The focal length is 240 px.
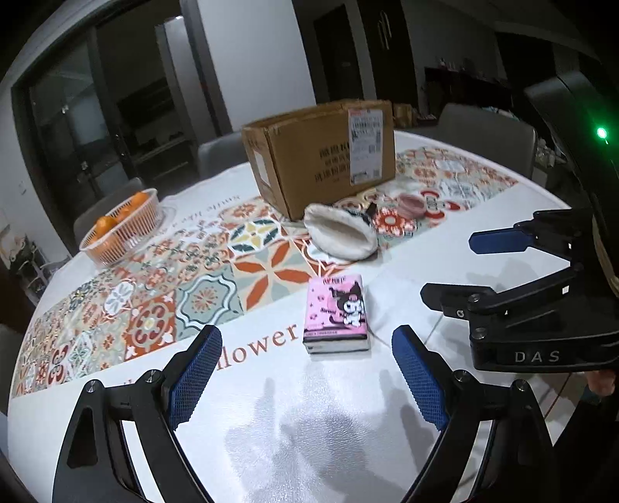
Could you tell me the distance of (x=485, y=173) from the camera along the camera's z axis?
39.3 cm

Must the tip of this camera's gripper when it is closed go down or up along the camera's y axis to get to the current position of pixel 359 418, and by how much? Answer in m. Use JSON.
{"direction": "down", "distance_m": 0.082}

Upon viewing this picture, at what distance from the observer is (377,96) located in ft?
6.89

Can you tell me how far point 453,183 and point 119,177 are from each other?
140.86 inches

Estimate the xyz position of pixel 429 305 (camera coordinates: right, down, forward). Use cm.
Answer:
(7.7, 2.7, 13.4)

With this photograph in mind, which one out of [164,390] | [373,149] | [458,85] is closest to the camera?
[164,390]

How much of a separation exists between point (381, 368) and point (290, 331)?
92mm

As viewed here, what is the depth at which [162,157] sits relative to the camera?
2598 mm

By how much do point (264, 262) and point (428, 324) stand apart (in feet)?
0.68

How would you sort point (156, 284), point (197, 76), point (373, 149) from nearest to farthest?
point (156, 284) → point (373, 149) → point (197, 76)

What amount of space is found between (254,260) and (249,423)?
206mm

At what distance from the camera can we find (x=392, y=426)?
0.452ft

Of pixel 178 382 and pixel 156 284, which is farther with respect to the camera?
pixel 156 284

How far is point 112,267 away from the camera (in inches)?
16.06

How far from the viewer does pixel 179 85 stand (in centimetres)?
110.0

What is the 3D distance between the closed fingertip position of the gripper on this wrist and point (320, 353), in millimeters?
81

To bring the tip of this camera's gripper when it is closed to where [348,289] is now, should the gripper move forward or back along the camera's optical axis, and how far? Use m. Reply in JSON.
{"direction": "forward", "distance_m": 0.080}

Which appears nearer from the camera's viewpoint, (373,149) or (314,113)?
(373,149)

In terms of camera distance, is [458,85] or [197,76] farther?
[458,85]

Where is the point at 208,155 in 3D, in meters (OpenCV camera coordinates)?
(-0.322, -0.353, 0.678)

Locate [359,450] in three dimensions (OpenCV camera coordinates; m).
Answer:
(0.038, 0.135, 0.130)

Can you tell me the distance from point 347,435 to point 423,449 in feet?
0.20

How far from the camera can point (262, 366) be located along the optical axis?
0.20m

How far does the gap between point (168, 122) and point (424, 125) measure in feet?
10.94

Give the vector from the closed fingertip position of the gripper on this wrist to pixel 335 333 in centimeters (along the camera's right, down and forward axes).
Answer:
(2.2, 2.0, 4.9)

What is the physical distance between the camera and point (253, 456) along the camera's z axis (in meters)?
0.14

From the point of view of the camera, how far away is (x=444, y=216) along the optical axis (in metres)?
0.30
